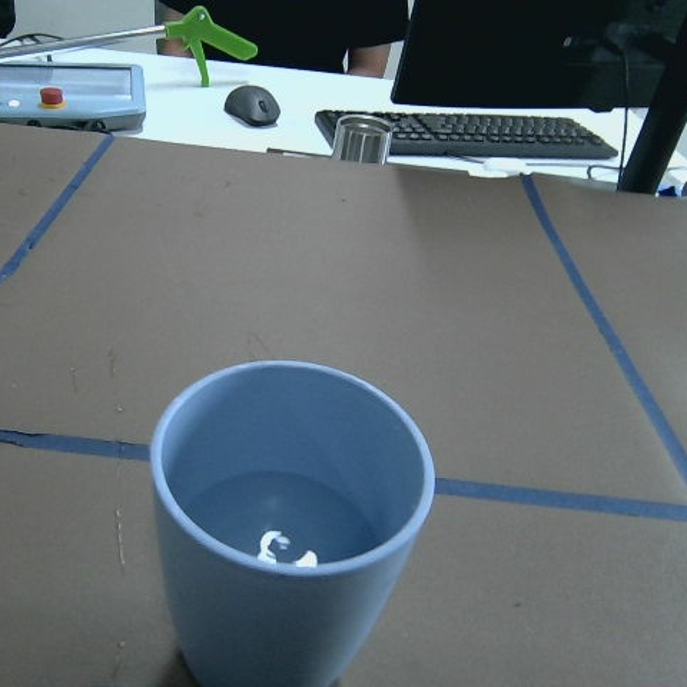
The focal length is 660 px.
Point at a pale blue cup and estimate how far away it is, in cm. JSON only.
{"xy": [292, 471], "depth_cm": 23.6}
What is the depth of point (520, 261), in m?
0.507
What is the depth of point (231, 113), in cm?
101.8
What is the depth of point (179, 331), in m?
0.399
